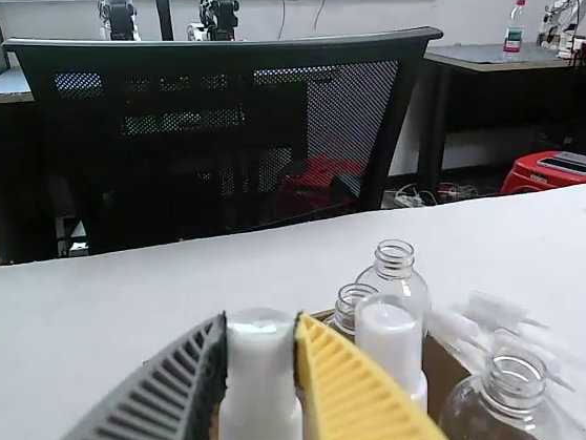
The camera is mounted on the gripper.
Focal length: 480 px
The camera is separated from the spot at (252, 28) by 195.3 centimetres.
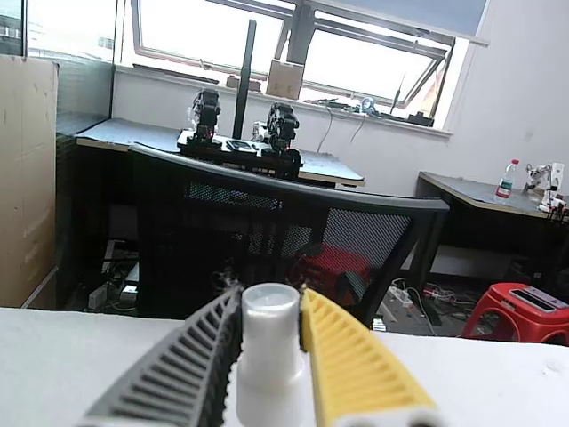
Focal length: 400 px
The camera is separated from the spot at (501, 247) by 230.3 centimetres.
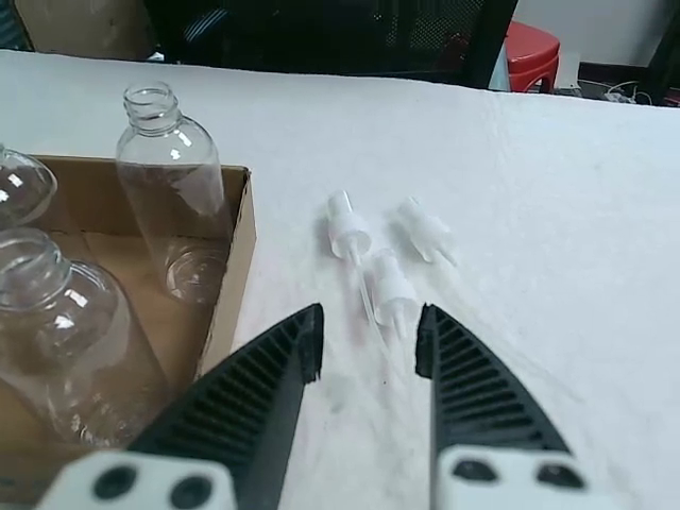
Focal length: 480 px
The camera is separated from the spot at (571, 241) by 30.7 centimetres.
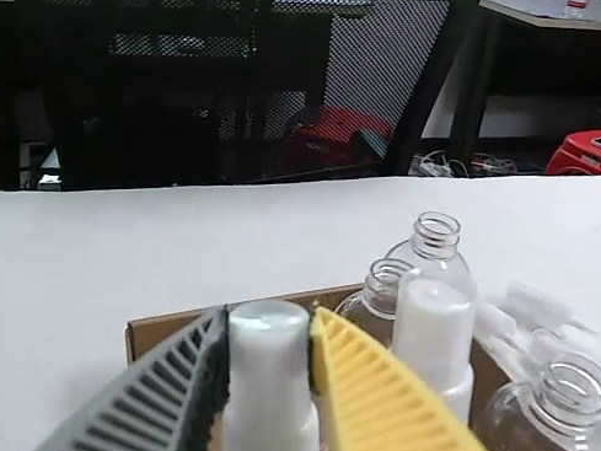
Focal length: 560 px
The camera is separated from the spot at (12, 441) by 23.0 centimetres.
